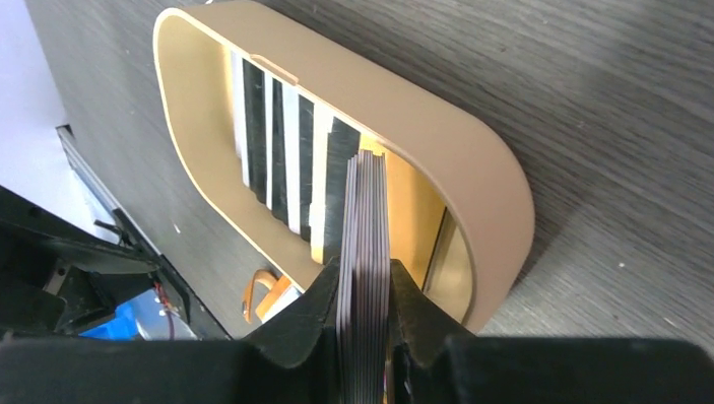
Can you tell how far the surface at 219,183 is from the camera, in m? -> 0.247 metres
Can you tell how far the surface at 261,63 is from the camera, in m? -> 0.153 metres
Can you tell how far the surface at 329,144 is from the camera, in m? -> 0.172 metres
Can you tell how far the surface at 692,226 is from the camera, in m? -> 0.113 metres
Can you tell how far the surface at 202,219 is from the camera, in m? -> 0.404 metres
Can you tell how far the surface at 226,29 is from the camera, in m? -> 0.168 metres
